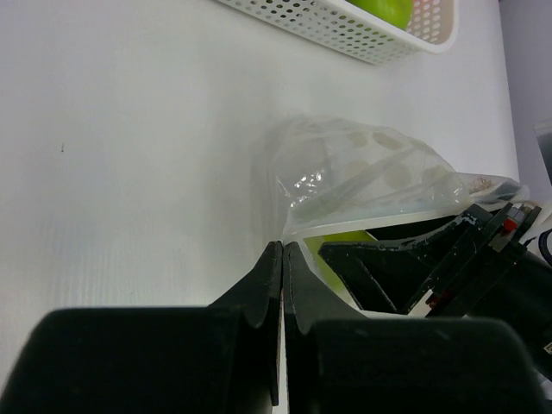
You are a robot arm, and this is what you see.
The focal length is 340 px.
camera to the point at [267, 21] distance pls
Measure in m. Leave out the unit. 0.340
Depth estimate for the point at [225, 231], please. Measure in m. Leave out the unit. 0.303
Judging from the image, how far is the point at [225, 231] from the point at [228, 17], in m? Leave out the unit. 0.209
